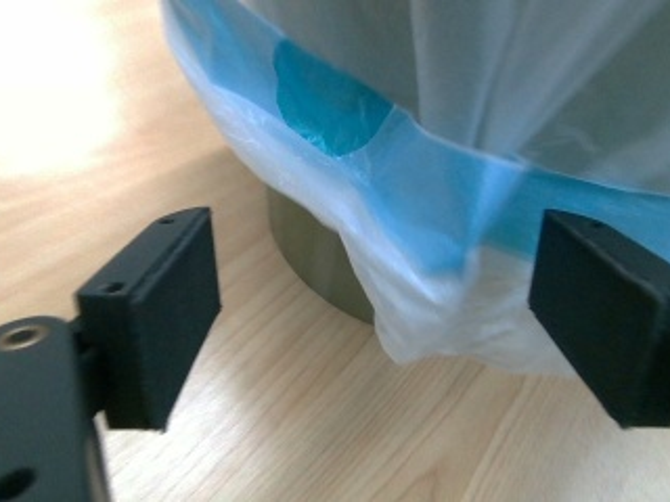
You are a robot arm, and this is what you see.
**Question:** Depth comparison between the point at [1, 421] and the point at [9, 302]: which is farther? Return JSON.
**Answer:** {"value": "point at [9, 302]"}

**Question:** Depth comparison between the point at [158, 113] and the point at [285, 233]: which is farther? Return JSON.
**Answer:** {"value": "point at [158, 113]"}

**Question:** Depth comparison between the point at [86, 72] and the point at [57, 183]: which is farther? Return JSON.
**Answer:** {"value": "point at [86, 72]"}

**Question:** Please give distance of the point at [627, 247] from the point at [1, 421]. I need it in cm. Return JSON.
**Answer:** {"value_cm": 10.5}

